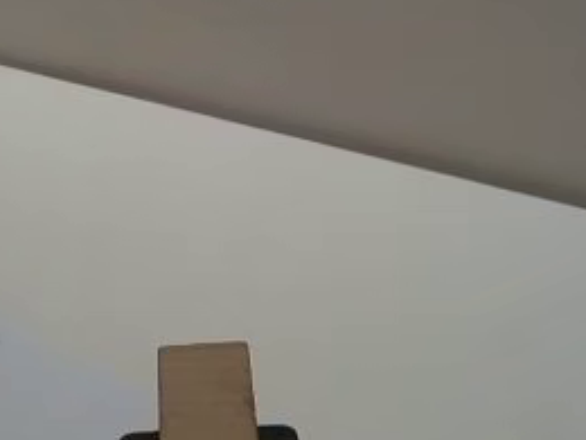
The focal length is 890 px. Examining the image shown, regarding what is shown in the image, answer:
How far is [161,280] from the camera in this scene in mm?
354

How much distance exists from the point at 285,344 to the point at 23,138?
0.627 feet

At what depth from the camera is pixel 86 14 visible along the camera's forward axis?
0.466m

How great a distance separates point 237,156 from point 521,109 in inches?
5.16

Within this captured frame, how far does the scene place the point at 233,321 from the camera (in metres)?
0.339

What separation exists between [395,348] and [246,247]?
7.9 cm

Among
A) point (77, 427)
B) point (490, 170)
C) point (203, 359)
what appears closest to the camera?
point (203, 359)

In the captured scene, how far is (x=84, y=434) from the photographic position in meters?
0.293

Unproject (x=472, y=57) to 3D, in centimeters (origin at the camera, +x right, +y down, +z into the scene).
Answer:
(7.6, -7.0, 39.4)

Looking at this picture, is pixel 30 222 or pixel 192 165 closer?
pixel 30 222

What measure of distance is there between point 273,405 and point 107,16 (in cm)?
24.7

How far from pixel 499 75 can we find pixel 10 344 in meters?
0.233

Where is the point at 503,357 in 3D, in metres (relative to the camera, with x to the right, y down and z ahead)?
(0.076, 0.050, 0.332)

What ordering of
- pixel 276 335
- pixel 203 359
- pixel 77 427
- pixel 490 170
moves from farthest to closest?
pixel 490 170, pixel 276 335, pixel 77 427, pixel 203 359

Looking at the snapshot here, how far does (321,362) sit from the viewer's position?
32.4 centimetres

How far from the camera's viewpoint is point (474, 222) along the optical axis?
1.296 ft

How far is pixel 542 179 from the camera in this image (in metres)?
0.411

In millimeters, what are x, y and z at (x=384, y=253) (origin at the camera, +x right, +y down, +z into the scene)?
(37, 14, 375)

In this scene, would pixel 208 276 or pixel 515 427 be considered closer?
pixel 515 427

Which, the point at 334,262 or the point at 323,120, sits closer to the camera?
the point at 334,262

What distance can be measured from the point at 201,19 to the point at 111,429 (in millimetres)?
224

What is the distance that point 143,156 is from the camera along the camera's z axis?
0.428 m

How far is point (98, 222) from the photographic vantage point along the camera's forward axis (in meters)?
0.384
